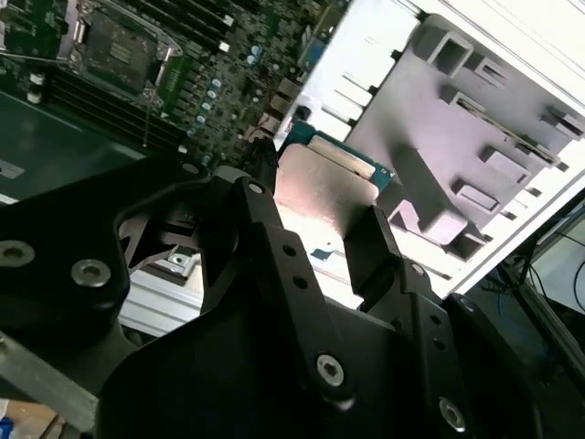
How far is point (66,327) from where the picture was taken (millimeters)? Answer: 60 millimeters
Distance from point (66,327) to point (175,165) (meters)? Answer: 0.058 meters
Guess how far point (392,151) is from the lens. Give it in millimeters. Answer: 406 millimeters
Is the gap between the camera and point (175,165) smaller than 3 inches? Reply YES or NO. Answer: NO
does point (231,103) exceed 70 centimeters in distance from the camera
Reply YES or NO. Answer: NO
